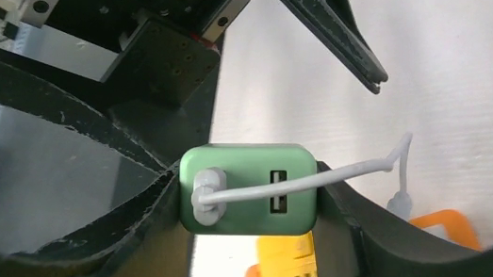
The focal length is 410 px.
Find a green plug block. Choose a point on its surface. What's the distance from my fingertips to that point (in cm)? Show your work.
Where the fingertips would meet: at (252, 170), depth ~ 14.9 cm
Green plug block: at (254, 164), depth ~ 12.1 cm
Forward = object depth - fingertip depth = 12.1 - 14.9 = -2.8 cm
Right of the fingertips ~ 0.1 cm
Down from the fingertips ~ -0.5 cm
Straight-line distance = sqrt(forward**2 + right**2 + down**2) = sqrt((-2.8)**2 + 0.1**2 + (-0.5)**2) = 2.8 cm
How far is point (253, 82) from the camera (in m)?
0.402
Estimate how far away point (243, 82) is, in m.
0.408
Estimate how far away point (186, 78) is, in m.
0.227
